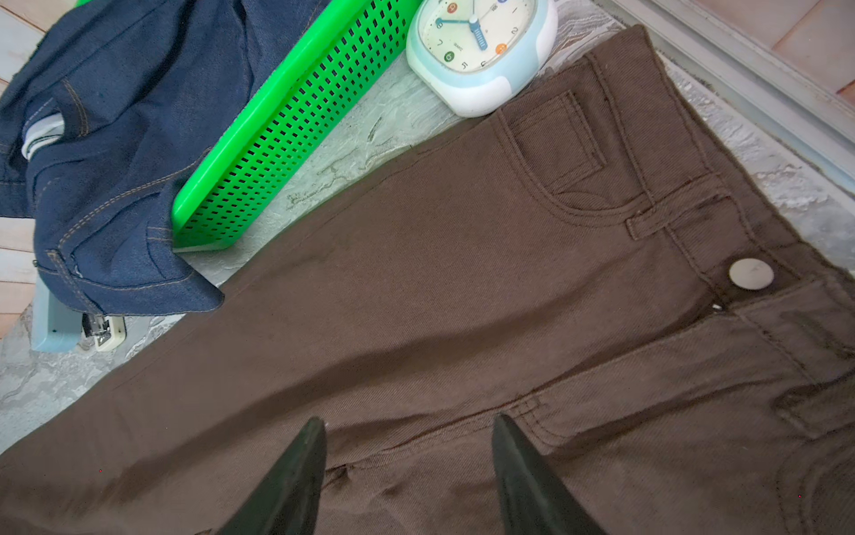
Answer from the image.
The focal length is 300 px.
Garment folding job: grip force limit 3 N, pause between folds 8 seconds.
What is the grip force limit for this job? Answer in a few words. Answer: 3 N
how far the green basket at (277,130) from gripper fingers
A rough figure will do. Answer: approximately 220 mm
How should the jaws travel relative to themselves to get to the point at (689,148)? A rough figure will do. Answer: right by 174 mm, up by 64 mm, forward by 128 mm
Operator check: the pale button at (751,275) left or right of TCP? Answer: right
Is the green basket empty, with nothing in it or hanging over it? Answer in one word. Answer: No
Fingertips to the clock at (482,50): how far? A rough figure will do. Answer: approximately 233 mm
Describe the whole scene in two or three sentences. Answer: A pair of brown trousers is spread across a grey-white marbled surface, with two dark gripper fingers reaching in from the bottom edge. Dark blue denim hangs over a bright green perforated basket at the upper left. A light blue and white clock sits near the top, beside the trousers.
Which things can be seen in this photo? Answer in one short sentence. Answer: Brown trousers, dark blue denim, a green basket, a clock and two dark gripper fingers are in view.
